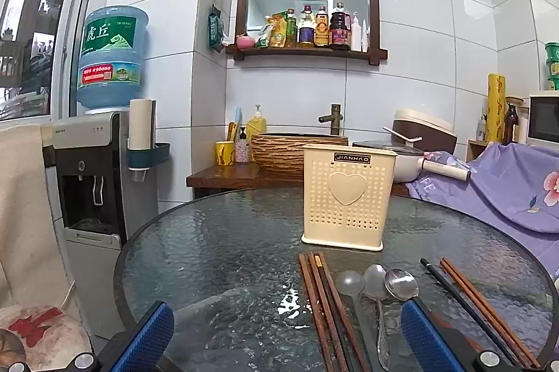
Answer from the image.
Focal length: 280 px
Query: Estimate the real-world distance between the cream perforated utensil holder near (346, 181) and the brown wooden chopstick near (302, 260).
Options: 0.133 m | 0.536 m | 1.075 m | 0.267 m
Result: 0.133 m
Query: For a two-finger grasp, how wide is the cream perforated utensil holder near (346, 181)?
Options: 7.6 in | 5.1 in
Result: 5.1 in
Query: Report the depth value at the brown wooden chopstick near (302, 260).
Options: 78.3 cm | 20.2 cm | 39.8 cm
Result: 39.8 cm
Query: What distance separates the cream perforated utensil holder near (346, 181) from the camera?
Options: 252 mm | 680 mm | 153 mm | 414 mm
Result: 414 mm
